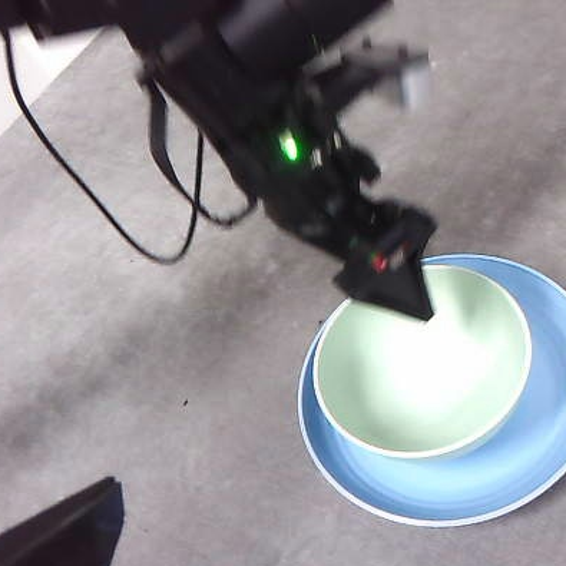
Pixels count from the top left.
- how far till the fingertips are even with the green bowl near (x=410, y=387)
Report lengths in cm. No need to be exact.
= 30
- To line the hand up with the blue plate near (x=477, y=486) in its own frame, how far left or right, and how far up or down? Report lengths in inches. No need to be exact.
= right 3, down 6
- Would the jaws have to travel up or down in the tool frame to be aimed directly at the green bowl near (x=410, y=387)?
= down
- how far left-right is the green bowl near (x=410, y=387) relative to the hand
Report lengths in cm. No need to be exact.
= right 3
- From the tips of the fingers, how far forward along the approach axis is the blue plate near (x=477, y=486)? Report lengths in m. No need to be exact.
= 0.23
